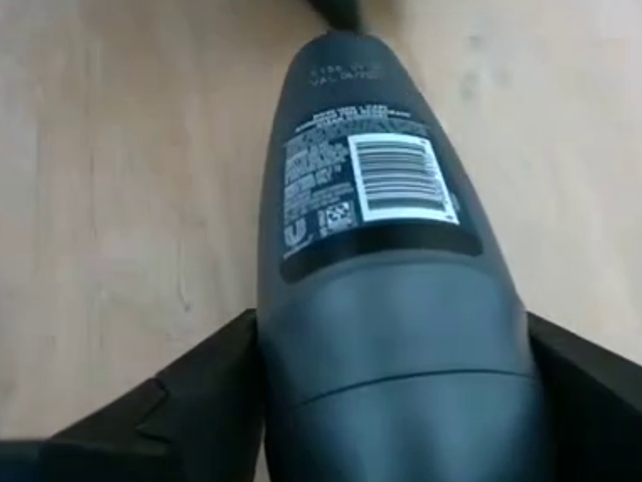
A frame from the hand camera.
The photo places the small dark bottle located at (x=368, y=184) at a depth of nine centimetres.
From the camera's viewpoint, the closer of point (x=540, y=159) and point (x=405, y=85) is point (x=405, y=85).
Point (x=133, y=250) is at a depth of twelve centimetres.
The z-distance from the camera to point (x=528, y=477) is seven centimetres.
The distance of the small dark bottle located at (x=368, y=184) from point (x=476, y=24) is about eleven centimetres.
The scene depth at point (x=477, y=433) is seven centimetres.
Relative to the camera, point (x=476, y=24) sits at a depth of seventeen centimetres.
